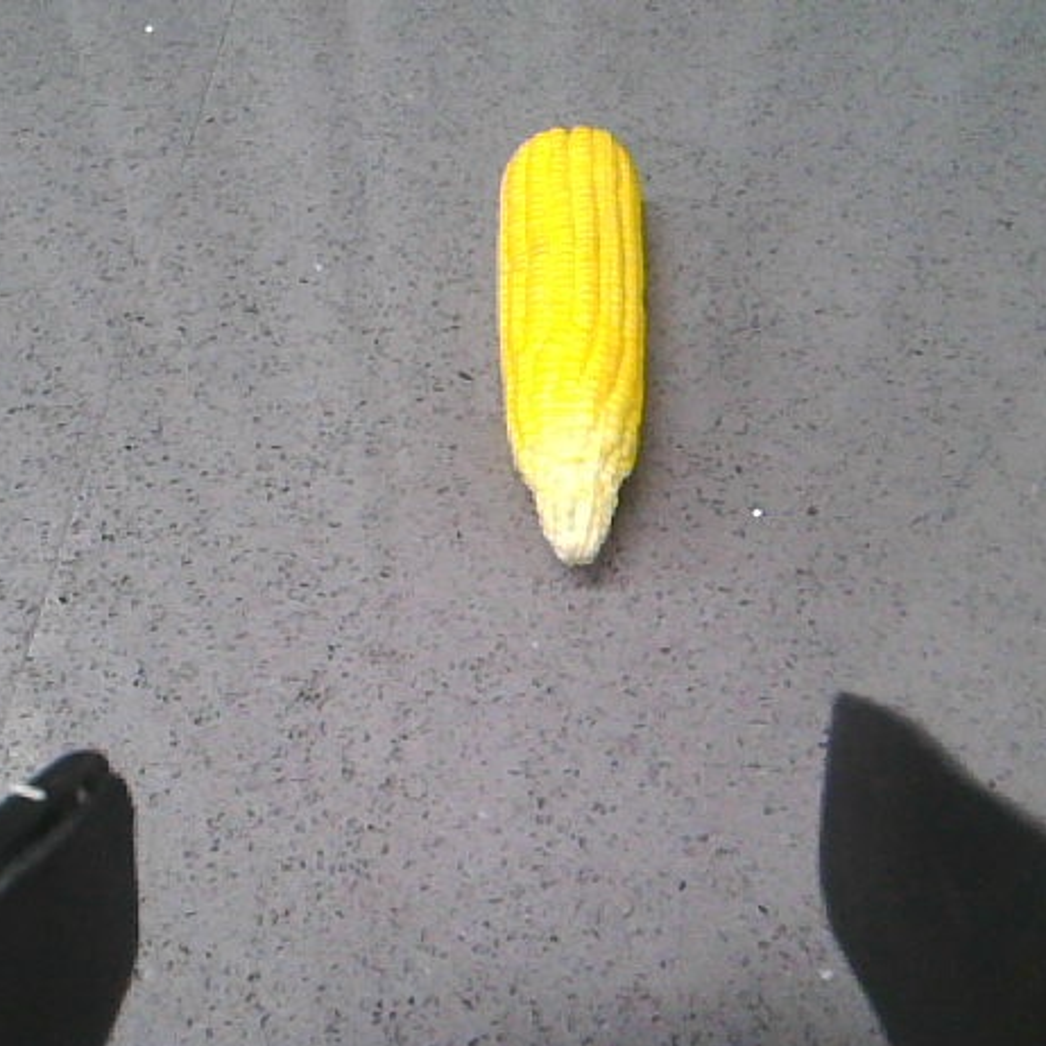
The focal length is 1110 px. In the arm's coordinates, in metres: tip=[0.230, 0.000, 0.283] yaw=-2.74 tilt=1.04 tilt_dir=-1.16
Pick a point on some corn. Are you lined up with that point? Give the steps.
Corn: at (571, 318)
Where the gripper would land if lowered straight down: below the image
Gap right in the image ≈ 0.028 m
Gap up in the image ≈ 0.217 m
Image right, in the arm's axes = (cos(yaw), sin(yaw)) = (cos(-2.74), sin(-2.74)) = (-0.920, -0.391)
Image up, in the arm's axes = (-sin(yaw), cos(yaw)) = (0.391, -0.920)
Move = gap right · image right + gap up · image up = 0.028 · (-0.920, -0.391) + 0.217 · (0.391, -0.920) = (0.059, -0.211) m
Target = tip + move = (0.230, 0.000) + (0.059, -0.211) = (0.289, -0.211) m
Length of the move = √(0.059² + (-0.211)²) = 0.219 m
Lined up (within 0.02 m)? 0.219 ≥ 0.02, so no
